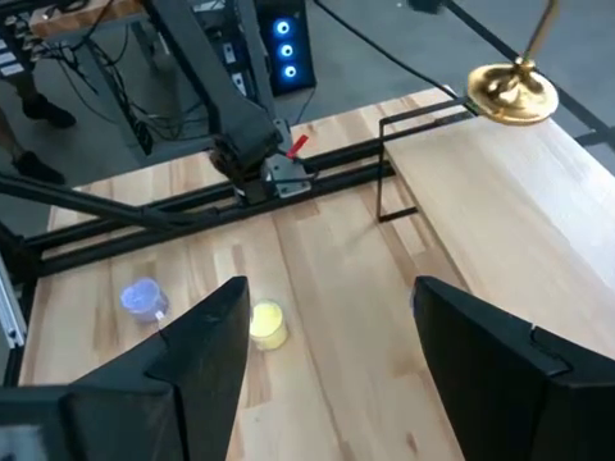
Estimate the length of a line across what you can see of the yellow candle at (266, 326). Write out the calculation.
Physical size ≈ 6.0 cm
Endpoints: (260, 301), (273, 349)
Size in pixels = √((273 − 260)² + (349 − 301)²) = 50 px
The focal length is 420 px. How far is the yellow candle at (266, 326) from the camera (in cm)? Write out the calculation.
Depth = focal length × physical size ÷ size in pixels = 420 × 6.0 ÷ 50 = 50.4 cm
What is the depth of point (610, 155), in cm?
175.0
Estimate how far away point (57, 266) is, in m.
0.631
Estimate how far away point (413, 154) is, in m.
0.481
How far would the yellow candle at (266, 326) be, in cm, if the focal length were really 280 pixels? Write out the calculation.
Depth = focal length × physical size ÷ size in pixels = 280 × 6.0 ÷ 50 = 33.6 cm
